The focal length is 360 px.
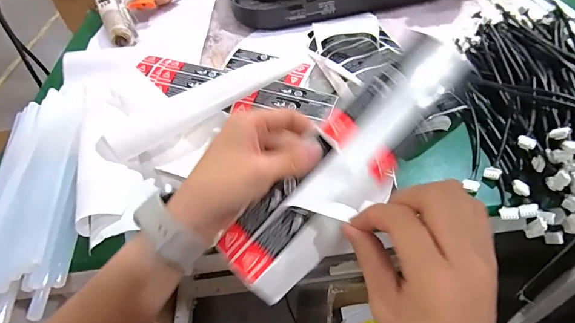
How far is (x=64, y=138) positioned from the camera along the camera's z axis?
1.410 feet

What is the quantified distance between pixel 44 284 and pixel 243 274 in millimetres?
194

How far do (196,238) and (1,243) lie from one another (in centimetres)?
22.7

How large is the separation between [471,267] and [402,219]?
0.04m

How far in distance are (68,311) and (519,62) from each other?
0.51 m

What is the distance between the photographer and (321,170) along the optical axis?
277mm

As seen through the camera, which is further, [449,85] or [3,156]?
[3,156]

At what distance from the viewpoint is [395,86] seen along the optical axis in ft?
0.92

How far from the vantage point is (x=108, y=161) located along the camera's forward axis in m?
0.38

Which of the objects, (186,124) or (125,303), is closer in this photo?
(125,303)

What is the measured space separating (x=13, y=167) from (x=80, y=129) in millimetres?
81

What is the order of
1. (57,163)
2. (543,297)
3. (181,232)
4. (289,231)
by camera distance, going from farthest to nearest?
(543,297)
(57,163)
(289,231)
(181,232)

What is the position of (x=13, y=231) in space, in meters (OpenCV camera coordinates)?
(-0.264, 0.068, 0.344)

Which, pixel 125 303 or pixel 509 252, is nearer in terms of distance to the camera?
pixel 125 303

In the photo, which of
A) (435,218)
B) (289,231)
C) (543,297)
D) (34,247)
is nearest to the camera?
(435,218)

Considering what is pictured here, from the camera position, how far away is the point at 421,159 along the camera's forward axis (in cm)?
41.3

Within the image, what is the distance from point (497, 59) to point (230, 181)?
1.235 feet

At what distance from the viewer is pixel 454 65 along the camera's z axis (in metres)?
0.28

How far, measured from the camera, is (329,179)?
27.1 centimetres

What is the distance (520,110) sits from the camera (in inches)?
15.10

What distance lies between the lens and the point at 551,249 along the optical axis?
0.95m

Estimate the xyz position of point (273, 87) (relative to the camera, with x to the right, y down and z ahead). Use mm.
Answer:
(-18, -94, 453)

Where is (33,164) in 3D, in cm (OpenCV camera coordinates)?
(-29.1, 0.4, 40.8)
